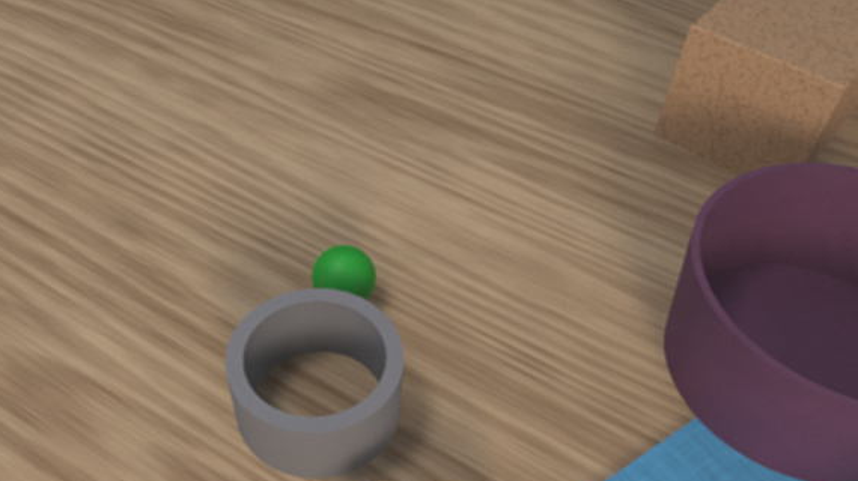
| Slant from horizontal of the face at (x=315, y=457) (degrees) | 90° |
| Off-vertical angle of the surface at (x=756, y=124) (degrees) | 0° |
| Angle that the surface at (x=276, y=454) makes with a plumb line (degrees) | 0° |
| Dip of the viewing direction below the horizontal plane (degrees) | 46° |
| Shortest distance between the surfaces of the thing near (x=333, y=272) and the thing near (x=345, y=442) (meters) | 0.015 m |
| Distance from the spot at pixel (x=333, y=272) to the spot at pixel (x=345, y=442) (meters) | 0.114 m |
